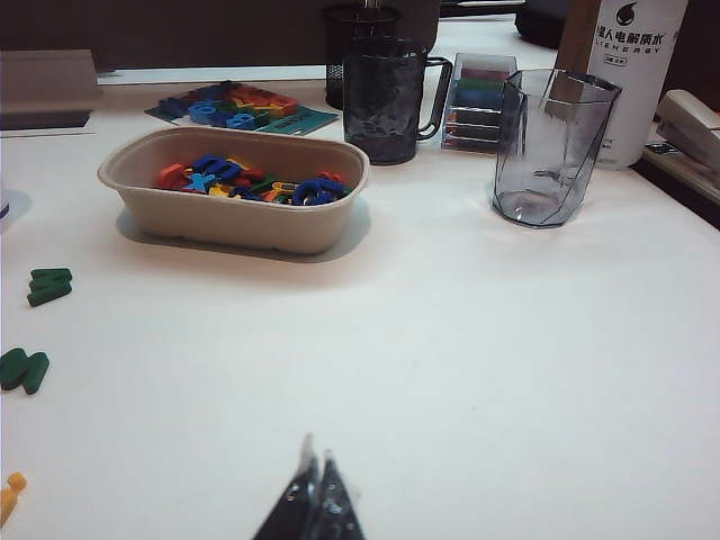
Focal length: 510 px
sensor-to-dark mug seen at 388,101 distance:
45.1 centimeters
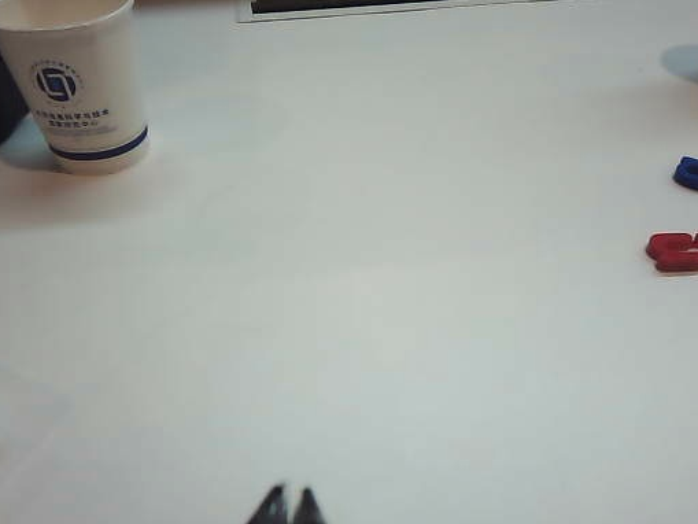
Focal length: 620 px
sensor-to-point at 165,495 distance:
20.5 centimeters
